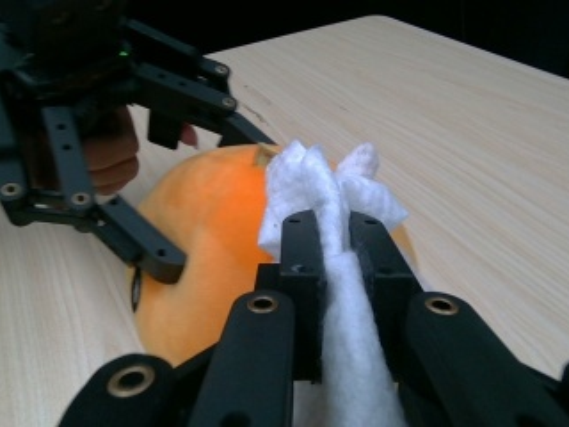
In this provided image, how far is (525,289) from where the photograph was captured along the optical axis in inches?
8.98

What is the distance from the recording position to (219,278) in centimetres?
12.0

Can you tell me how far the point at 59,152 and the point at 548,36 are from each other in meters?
1.679

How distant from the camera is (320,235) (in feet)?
0.328

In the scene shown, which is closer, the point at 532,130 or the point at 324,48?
the point at 532,130

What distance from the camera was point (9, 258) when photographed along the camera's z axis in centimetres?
26.1

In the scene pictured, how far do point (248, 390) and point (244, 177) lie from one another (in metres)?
0.101

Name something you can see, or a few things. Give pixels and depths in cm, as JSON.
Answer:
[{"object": "white wipe", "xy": [326, 191], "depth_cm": 11.9}]

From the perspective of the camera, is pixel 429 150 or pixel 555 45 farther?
pixel 555 45

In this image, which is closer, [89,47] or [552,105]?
[89,47]

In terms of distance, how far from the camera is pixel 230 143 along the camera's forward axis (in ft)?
0.634

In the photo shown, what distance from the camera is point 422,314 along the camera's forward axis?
0.065 m

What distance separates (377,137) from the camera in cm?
35.7

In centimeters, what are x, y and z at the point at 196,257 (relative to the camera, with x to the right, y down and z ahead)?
(-2.9, 1.5, 13.0)

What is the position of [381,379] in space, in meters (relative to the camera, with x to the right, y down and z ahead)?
(0.017, 0.030, 0.069)

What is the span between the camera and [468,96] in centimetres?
41.3

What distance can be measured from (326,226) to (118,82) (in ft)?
0.433

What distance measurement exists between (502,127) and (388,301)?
359 millimetres
